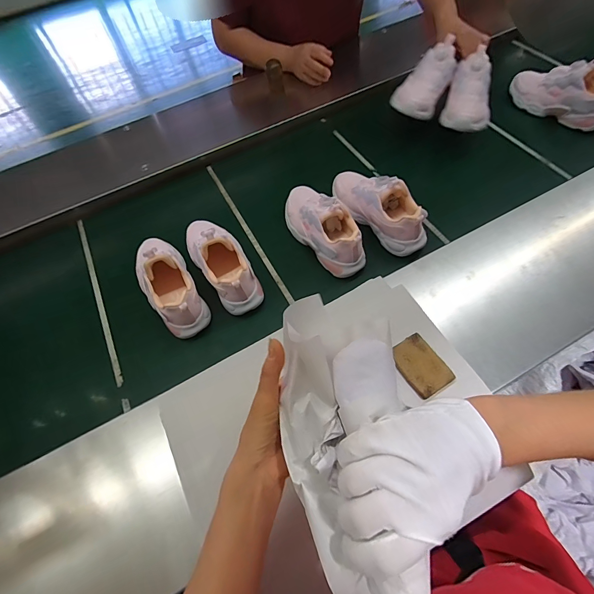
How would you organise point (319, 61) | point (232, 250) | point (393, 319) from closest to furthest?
point (393, 319) < point (232, 250) < point (319, 61)

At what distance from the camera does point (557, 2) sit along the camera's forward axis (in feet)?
4.305

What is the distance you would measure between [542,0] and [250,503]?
2.055m

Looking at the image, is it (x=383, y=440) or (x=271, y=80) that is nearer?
(x=383, y=440)

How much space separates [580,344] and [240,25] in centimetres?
106.7

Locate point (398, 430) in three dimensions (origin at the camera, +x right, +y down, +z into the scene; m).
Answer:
(0.067, 0.088, 0.226)

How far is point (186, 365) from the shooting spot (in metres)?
0.590

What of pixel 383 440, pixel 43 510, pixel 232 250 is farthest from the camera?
pixel 43 510

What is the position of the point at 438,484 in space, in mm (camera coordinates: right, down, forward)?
(85, 113, 207)

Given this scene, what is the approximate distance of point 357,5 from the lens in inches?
38.15

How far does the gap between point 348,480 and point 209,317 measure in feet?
1.409

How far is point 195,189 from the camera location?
76.7 centimetres

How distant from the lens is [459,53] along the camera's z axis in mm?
724

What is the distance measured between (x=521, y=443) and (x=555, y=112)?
0.850 m

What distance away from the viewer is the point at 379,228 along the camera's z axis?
25.07 inches

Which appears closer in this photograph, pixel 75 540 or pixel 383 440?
pixel 383 440

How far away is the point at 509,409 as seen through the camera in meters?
0.263

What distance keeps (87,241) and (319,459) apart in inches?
27.81

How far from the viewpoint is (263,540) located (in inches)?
11.44

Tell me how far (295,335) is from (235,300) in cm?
31.8

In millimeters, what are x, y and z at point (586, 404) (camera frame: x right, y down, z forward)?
(233, 86, 277)

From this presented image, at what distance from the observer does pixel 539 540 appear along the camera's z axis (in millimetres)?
432
